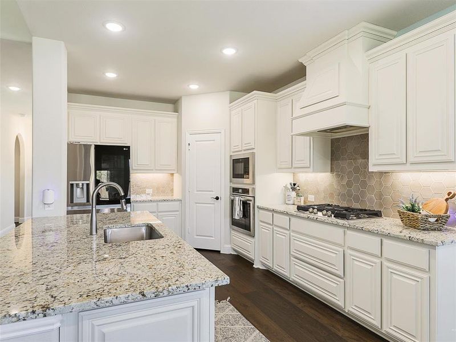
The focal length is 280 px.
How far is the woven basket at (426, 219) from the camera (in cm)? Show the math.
Opposite edges: (397, 213), (448, 219)
Physical size ~ 37.9 cm
Size in pixels = sqrt((448 - 397)**2 + (219 - 213)**2) = 51 px
Distance = focal length * physical size / size in pixels = 280 * 37.9 / 51 = 208.1 cm
